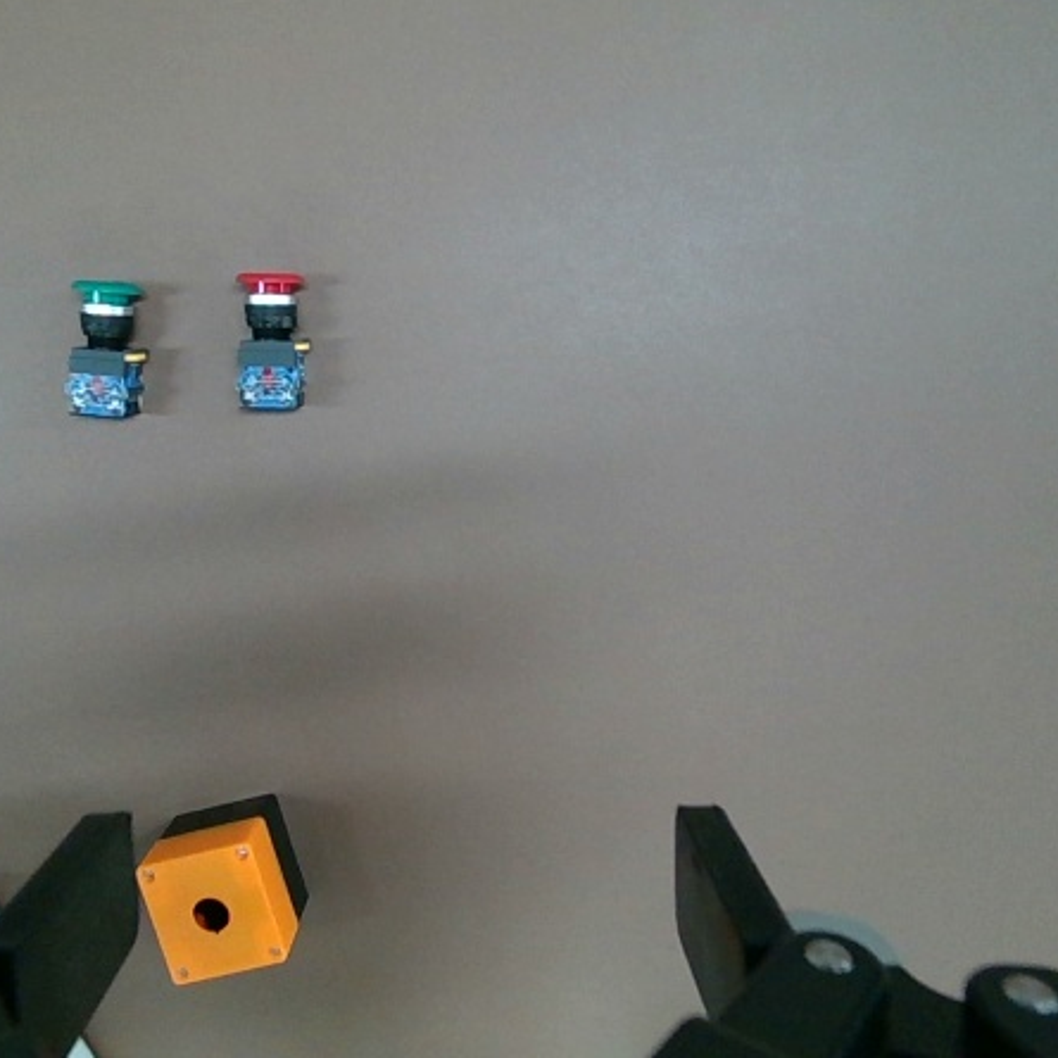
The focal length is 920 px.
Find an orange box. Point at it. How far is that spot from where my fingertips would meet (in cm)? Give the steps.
Where the fingertips would meet: pixel (406, 826), depth ≈ 16.4 cm
Orange box: pixel (219, 878), depth ≈ 53.4 cm
Forward = object depth - fingertip depth = 53.4 - 16.4 = 37.0 cm
Right of the fingertips ≈ -13.3 cm
Down from the fingertips ≈ 16.6 cm
Straight-line distance = √(forward² + right² + down²) = √(37.0² + (-13.3)² + 16.6²) = 42.7 cm
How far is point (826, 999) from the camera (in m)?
0.097
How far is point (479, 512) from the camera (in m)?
0.558
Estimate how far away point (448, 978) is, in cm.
60.5
